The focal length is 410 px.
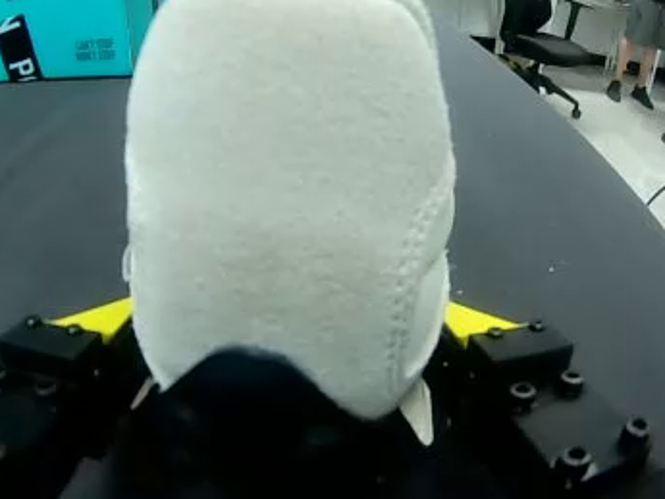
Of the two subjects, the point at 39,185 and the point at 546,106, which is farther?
the point at 546,106

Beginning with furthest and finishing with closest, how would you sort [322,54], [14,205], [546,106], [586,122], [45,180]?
[586,122] > [546,106] > [45,180] > [14,205] > [322,54]

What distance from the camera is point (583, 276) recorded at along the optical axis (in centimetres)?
17.5

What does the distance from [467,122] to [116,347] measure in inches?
11.24

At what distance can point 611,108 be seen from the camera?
2323mm

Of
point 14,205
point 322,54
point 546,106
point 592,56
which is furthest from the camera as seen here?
point 592,56

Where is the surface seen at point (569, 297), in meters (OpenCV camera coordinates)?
(0.110, 0.028, 0.166)

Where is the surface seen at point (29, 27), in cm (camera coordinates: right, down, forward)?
(-31.0, -21.2, 28.3)

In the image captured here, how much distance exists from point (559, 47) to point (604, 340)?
2.389 meters

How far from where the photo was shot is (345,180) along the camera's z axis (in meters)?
0.053

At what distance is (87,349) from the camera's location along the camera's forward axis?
0.067 m

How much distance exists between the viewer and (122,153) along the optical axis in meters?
0.231

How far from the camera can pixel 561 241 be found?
7.62 inches

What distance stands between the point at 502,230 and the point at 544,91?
2.651m

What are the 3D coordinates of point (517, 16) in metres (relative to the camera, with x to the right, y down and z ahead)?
(1.126, -1.258, 1.889)

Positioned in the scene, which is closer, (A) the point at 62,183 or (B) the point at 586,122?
(A) the point at 62,183

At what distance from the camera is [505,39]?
2.063 m

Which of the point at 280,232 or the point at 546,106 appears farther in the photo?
the point at 546,106

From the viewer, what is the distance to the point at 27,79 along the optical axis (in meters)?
0.324

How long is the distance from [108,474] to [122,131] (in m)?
0.234

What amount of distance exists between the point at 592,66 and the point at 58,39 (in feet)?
13.558

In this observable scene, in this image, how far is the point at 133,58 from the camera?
32.1 centimetres

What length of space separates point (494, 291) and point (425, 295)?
0.389 ft
